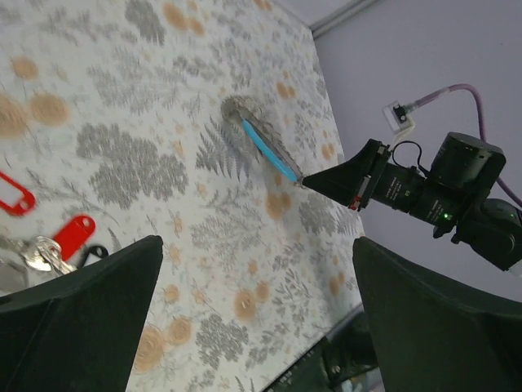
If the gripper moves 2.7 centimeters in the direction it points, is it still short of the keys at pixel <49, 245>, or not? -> Yes
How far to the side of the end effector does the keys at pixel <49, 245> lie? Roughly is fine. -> Left by 17 centimeters
